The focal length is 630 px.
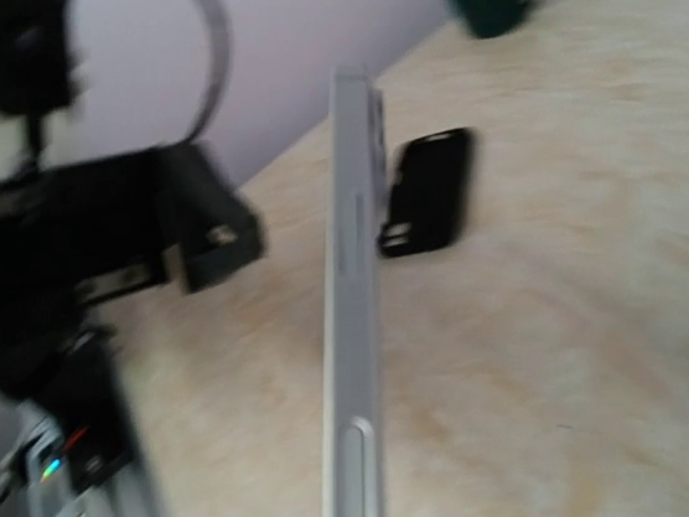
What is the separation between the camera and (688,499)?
0.914 feet

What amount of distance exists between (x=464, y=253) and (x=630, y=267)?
12.9cm

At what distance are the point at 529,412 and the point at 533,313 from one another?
75 mm

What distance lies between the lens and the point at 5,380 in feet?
1.526

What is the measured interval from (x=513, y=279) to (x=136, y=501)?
329 mm

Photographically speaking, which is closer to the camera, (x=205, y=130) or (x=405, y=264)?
(x=405, y=264)

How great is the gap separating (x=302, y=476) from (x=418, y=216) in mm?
237

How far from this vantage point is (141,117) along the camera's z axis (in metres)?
0.705

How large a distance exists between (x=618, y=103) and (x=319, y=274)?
11.83 inches

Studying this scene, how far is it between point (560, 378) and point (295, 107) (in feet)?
1.759

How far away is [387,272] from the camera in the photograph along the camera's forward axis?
1.667ft

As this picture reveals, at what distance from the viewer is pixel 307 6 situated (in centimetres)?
74.6

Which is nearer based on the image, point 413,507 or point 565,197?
point 413,507

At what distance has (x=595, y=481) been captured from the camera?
0.310m

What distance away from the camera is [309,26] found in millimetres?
757

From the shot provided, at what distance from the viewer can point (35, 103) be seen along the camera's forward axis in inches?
8.95

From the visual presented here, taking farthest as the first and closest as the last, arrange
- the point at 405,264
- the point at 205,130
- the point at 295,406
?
the point at 205,130
the point at 405,264
the point at 295,406

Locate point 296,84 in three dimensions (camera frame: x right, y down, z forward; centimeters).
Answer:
(-6.0, -21.9, 77.9)

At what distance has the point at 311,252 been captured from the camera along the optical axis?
1.903 ft

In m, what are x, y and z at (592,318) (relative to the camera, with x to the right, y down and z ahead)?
(0.156, 0.038, 0.382)

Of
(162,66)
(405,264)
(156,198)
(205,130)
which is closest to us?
(156,198)

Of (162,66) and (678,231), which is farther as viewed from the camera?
(162,66)

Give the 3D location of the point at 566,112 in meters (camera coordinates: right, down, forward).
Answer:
(0.199, -0.130, 0.539)
